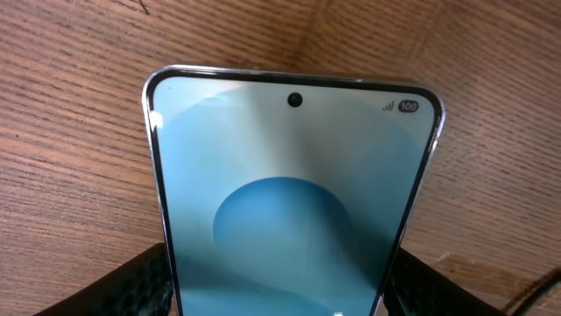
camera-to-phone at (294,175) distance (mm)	73
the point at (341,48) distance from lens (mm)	92
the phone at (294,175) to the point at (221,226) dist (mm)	26
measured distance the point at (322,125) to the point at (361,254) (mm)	42
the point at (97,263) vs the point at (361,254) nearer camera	point at (361,254)
